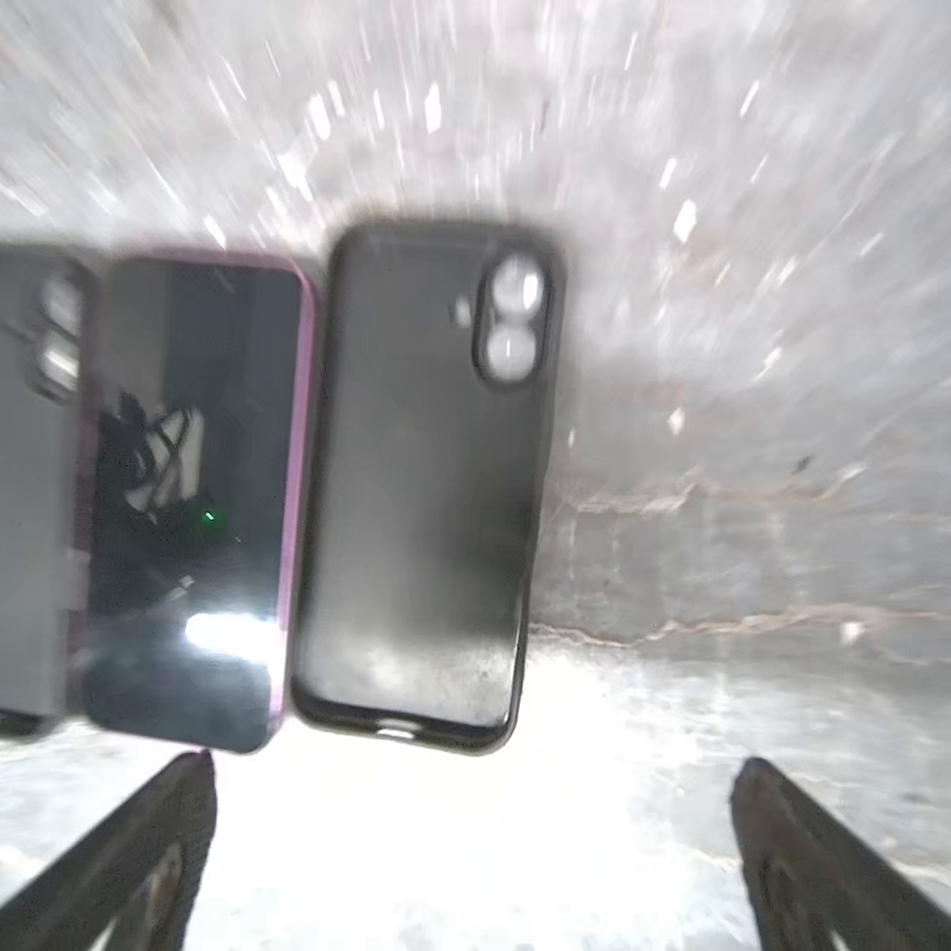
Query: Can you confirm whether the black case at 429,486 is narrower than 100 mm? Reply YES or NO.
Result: YES
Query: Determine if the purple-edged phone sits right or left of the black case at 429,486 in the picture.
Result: left
